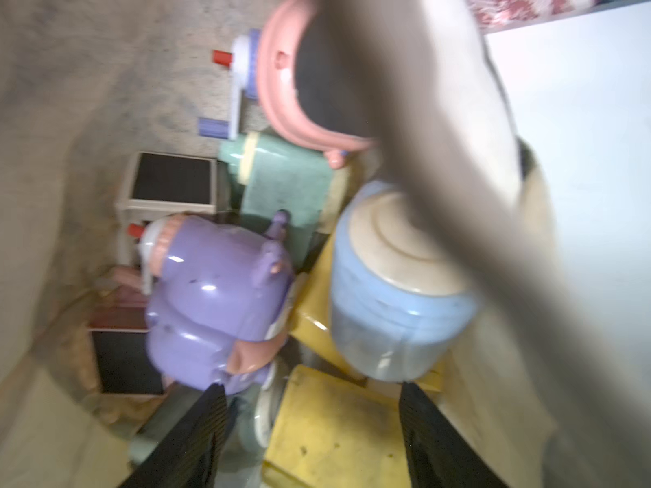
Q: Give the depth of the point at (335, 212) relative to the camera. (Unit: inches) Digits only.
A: 6.9
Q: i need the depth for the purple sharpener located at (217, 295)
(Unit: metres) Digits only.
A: 0.127
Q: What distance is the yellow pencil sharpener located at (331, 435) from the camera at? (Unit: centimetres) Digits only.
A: 15.1
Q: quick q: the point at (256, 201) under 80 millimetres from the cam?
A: No
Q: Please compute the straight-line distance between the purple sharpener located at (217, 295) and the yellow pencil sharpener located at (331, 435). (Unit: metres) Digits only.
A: 0.096
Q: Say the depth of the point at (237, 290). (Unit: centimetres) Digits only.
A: 12.8
